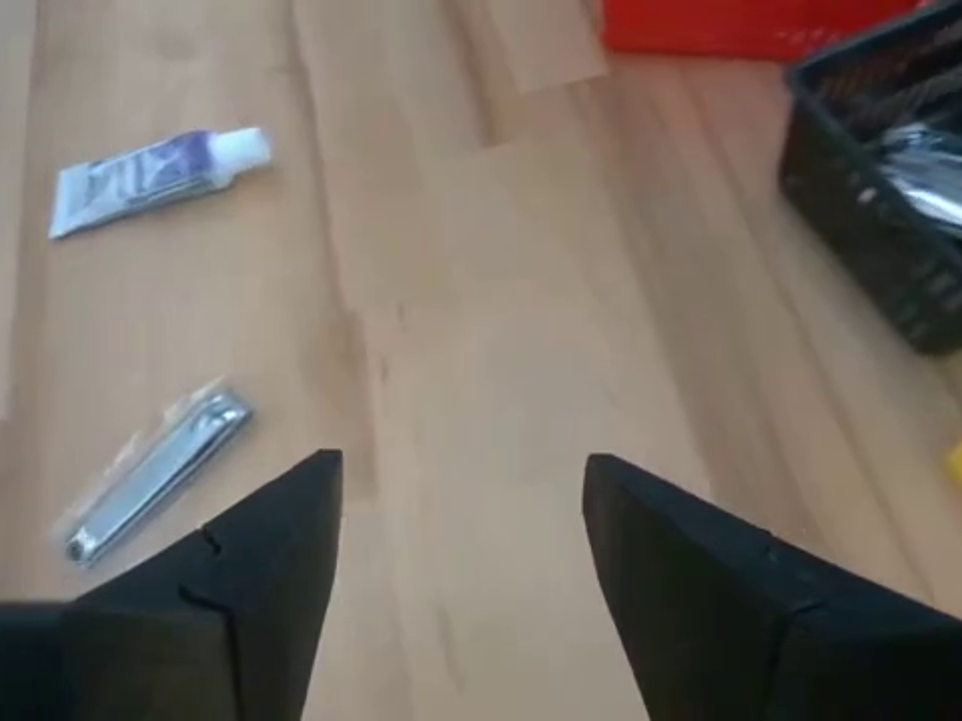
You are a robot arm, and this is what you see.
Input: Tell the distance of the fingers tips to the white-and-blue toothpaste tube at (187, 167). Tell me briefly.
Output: It's 0.220 m.
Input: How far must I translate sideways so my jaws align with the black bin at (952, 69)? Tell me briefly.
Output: Approximately 0.192 m right.
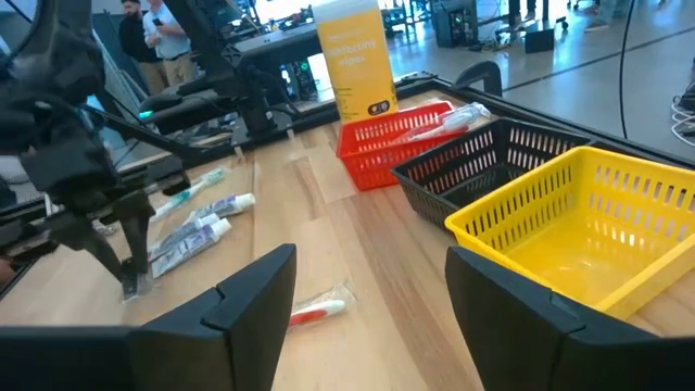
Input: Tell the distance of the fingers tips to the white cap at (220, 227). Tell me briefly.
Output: It's 0.352 m.
